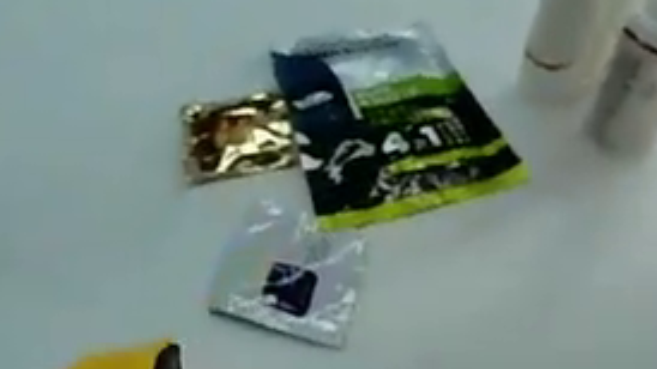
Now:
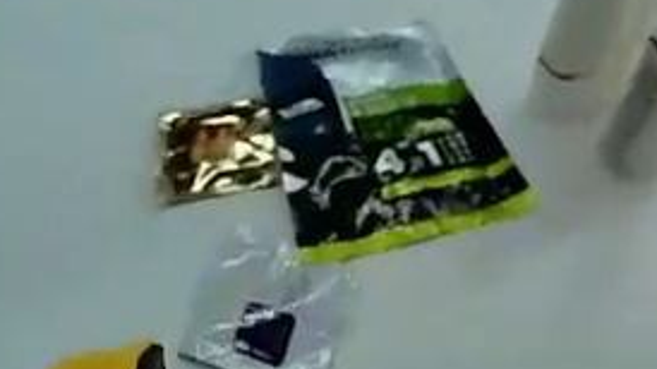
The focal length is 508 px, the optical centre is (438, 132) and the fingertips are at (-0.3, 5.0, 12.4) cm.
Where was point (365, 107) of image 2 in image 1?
[371, 98]
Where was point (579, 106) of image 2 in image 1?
[563, 92]
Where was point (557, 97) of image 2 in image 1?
[543, 84]
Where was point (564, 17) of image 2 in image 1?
[546, 15]
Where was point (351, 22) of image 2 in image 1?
[354, 25]
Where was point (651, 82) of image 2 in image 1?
[626, 67]
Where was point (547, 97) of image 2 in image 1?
[534, 84]
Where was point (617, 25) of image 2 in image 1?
[592, 17]
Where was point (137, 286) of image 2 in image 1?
[164, 258]
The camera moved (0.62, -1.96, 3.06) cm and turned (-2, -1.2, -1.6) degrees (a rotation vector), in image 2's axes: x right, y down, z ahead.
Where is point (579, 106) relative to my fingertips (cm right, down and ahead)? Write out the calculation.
Match in image 1: (563, 92)
Lens distortion: small
Corrected for the turn = (563, 92) rotated by (2, 1.2, 1.6) degrees = (576, 78)
Disparity in y = 78 − 106 = -28 px
Pixels from centre = 78 − 132 = -54 px
Depth = (focal length × move down − pixels from centre × move ahead) ÷ disparity = (508 × (-1.96) − (-54) × 3.06) ÷ (-28) = (-995.68 − (-165.24)) ÷ (-28) = -830.44 ÷ (-28) = 29.7 cm
Right of the camera ≈ 8.5 cm
Down from the camera ≈ -1.6 cm
From the fingertips = (right, down, depth) − fingertips = (8.5, -1.6, 29.7) − (-0.3, 5.0, 12.4) = (8.8, -6.6, 17.3) cm
Would the fingertips close on that exact spot? no
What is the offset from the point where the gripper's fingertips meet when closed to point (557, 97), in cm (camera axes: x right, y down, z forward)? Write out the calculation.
Match in image 1: (543, 84)
Lens distortion: small
Corrected for the turn = (543, 84) rotated by (2, 1.2, 1.6) degrees = (556, 69)
Disparity in y = 69 − 97 = -28 px
Pixels from centre = 69 − 132 = -63 px
Depth = (focal length × move down − pixels from centre × move ahead) ÷ disparity = (508 × (-1.96) − (-63) × 3.06) ÷ (-28) = (-995.68 − (-192.78)) ÷ (-28) = -802.9 ÷ (-28) = 28.7 cm
Right of the camera ≈ 6.9 cm
Down from the camera ≈ -2.1 cm
From the fingertips = (right, down, depth) − fingertips = (6.9, -2.1, 28.7) − (-0.3, 5.0, 12.4) = (7.2, -7.1, 16.3) cm
Would the fingertips close on that exact spot? no
